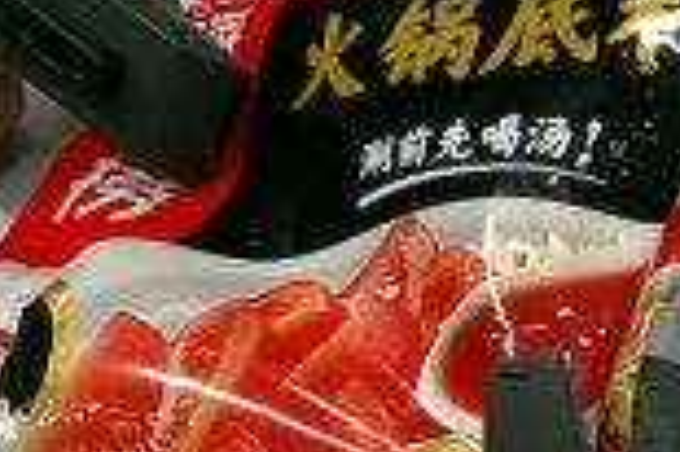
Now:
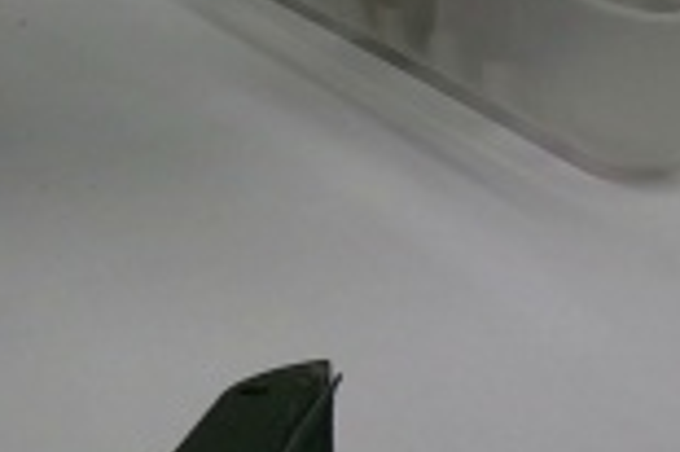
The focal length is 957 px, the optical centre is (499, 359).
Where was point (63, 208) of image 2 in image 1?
hidden
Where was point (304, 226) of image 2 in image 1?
hidden
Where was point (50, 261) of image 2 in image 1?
hidden
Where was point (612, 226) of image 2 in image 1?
out of view
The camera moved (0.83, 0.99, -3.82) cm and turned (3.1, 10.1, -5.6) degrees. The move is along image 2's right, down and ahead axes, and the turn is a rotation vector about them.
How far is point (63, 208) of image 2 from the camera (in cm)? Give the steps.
In image 1: hidden, so can't triangulate
Depth by eye ≈ 25.0 cm
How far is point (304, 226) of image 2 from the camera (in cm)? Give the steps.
In image 1: hidden, so can't triangulate
Depth by eye ≈ 24.9 cm
